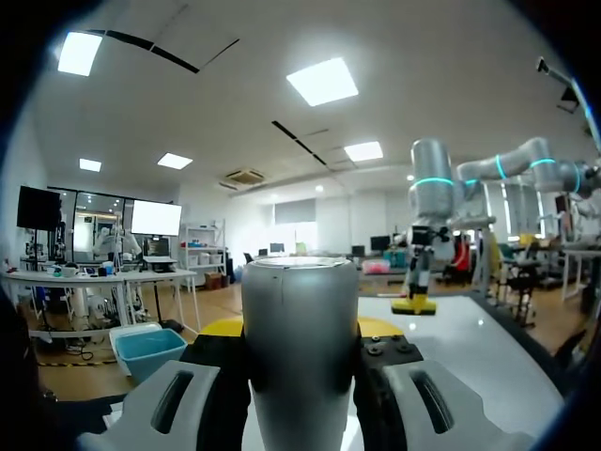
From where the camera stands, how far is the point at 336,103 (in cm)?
204.1

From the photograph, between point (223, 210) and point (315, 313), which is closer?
point (315, 313)

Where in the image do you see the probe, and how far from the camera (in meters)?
[300, 349], 0.067 meters

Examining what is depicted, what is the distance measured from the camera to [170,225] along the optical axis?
6.125 feet

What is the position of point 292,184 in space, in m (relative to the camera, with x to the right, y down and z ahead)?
(-0.312, -1.170, 4.751)

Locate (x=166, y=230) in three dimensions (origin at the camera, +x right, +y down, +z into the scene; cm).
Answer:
(-153.8, -2.2, 182.4)

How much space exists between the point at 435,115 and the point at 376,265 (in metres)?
2.253

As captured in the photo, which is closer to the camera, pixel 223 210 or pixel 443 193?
pixel 443 193

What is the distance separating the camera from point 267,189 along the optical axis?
493.0 cm

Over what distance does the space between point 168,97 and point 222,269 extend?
4.130 meters

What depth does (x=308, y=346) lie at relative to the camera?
6.7cm

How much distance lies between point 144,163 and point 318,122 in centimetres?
334.2

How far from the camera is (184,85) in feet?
4.522

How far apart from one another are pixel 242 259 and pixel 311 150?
139.67 inches

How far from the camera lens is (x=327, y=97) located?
5.993 ft

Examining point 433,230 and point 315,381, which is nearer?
point 315,381

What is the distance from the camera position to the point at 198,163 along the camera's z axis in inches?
131.14

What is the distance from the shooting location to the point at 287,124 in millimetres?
2475
